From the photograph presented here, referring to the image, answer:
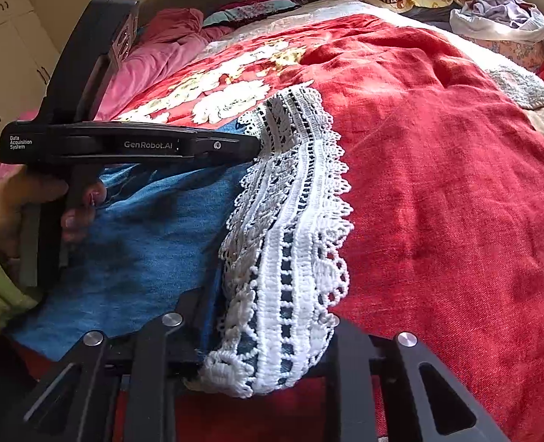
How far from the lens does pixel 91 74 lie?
0.10 metres

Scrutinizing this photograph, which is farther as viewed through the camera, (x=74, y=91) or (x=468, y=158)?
(x=468, y=158)

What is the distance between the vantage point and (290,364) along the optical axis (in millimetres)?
67

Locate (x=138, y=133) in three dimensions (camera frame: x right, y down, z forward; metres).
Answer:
(-0.065, -0.043, 0.112)

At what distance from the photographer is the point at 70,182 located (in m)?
0.13

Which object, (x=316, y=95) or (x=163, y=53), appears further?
(x=163, y=53)

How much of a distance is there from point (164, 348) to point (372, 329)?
0.08 m

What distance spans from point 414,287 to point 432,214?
3.9 cm

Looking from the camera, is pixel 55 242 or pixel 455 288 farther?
pixel 55 242

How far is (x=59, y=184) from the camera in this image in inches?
4.92

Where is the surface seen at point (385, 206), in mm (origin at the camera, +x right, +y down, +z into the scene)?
(58, -7, 124)

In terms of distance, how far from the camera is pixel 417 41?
0.20 metres

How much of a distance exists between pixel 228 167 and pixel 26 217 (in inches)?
6.12

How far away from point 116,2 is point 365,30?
16.78 inches

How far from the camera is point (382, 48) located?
22.3 centimetres

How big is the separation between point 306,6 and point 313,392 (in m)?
1.70

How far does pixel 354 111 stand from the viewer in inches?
7.17

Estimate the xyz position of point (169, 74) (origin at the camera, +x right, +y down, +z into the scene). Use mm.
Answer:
(-390, -568, 845)

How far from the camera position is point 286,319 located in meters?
0.07

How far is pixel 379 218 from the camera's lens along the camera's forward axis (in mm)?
121

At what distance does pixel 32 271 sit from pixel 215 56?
0.70m

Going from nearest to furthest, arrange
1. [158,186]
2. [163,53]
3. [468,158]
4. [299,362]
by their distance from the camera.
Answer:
[299,362], [468,158], [158,186], [163,53]

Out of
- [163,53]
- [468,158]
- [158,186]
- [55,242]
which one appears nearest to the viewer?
[468,158]
